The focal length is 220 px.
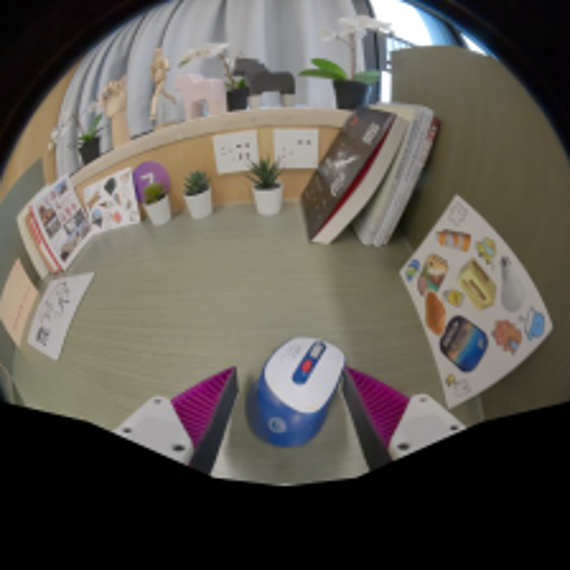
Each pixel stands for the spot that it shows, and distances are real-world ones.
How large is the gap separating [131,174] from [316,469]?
0.619 metres

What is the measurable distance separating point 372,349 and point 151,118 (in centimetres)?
89.9

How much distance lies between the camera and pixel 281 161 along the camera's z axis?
401 mm

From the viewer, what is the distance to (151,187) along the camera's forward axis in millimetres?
379

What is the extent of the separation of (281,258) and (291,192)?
0.682ft

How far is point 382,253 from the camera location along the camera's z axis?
0.335m

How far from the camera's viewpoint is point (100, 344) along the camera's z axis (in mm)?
221

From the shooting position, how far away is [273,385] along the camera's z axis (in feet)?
0.502

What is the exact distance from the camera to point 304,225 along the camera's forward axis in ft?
1.290

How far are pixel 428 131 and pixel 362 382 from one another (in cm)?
31.6

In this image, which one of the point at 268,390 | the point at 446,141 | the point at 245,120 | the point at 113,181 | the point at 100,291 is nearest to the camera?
the point at 268,390

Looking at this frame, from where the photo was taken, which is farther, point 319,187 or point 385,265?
point 319,187

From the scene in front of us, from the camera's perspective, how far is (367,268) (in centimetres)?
31.0

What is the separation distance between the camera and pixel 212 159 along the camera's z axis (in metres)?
0.390

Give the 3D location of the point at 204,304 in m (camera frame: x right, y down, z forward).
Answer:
(-0.104, 0.025, 0.273)

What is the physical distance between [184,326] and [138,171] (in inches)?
15.88

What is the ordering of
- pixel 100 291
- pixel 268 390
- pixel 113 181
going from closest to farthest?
pixel 268 390, pixel 100 291, pixel 113 181

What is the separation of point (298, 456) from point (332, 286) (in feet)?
0.683

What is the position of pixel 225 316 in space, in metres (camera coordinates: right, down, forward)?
(-0.072, 0.039, 0.259)

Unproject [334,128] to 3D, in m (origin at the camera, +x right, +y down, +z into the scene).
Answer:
(0.097, -0.308, 0.353)

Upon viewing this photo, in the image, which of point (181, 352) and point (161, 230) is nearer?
point (181, 352)

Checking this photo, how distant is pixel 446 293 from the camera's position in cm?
21.0

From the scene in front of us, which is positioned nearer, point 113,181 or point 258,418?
point 258,418
